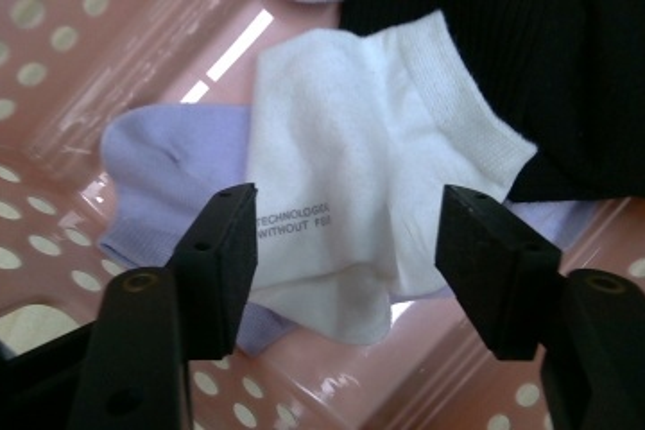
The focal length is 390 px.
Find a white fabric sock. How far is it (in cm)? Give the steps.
Position in the image: (377, 128)
Edges: (387, 29), (395, 292)
Apparent span = sqrt((395 - 387)^2 + (292 - 29)^2) = 263 px
Physical span: about 9.0 cm
Distance from the camera = focal length * physical span / apparent span = 390 * 9.0 / 263 = 13.3 cm
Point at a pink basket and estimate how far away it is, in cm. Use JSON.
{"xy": [54, 63], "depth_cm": 12.5}
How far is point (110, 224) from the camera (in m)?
0.14
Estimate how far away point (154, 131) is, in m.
0.14
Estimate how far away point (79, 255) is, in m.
0.12
